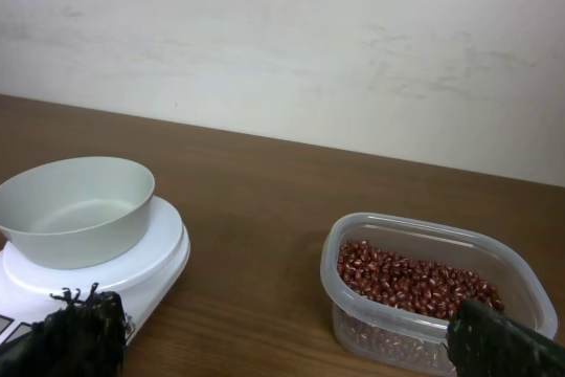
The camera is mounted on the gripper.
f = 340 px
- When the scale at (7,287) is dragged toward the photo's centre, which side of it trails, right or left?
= left
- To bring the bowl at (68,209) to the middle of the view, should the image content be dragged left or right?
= right
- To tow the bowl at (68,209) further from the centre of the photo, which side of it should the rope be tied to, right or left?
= left
